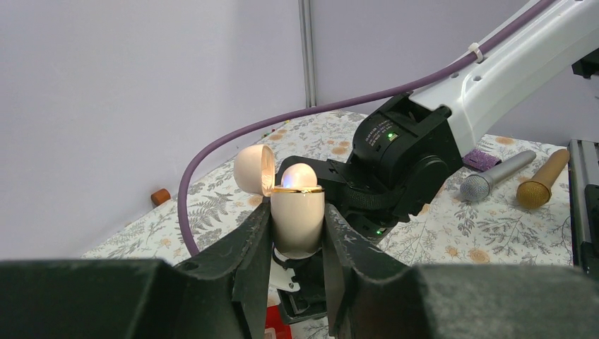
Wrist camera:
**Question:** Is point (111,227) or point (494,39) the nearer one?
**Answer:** Point (494,39).

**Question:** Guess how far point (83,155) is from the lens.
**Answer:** 52.4cm.

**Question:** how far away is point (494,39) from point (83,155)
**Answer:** 61.0cm.

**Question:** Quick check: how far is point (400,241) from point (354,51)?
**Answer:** 63.4cm.

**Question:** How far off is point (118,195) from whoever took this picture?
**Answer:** 59.3cm.

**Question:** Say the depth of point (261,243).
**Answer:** 10.5cm.

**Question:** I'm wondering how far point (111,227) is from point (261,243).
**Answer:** 61.5cm.

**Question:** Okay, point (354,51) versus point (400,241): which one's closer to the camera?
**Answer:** Point (400,241).

